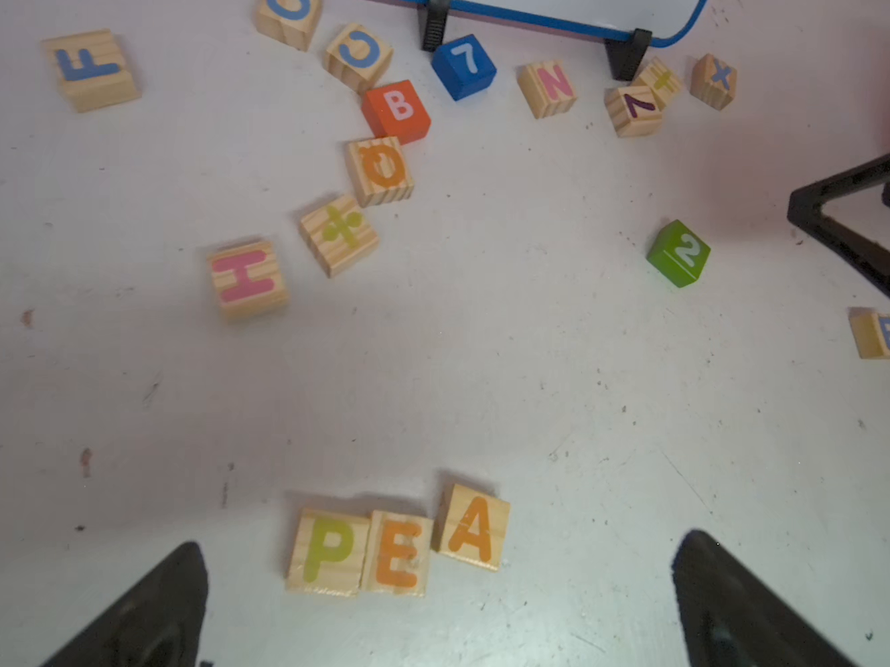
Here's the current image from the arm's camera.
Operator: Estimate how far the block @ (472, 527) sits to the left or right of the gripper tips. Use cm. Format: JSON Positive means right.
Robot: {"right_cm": 2.3}
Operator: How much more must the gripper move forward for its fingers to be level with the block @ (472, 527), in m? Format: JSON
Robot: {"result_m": 0.081}
